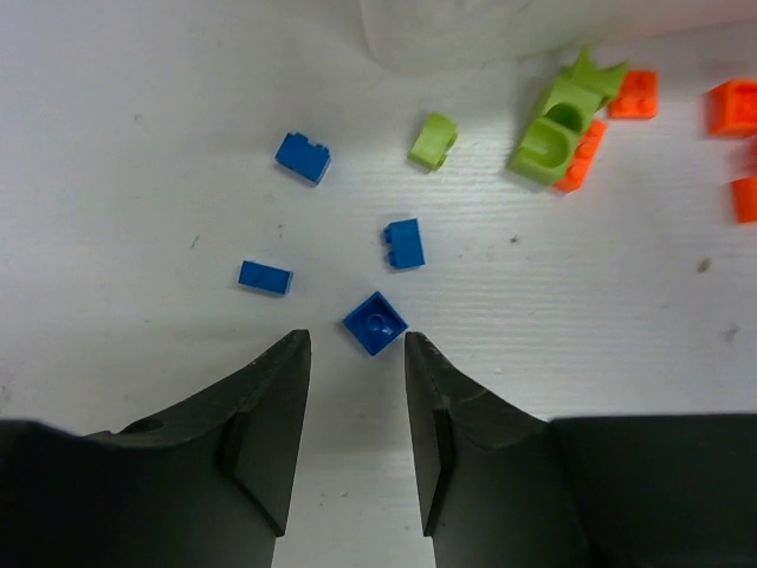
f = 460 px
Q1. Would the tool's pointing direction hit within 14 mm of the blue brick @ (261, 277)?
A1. No

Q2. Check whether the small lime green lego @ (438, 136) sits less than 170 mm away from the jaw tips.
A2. Yes

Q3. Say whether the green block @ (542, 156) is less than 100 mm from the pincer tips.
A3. Yes

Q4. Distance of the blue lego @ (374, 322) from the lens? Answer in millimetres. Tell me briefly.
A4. 158 mm or so.

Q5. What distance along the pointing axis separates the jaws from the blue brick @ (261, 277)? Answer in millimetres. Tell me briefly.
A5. Looks like 16 mm.

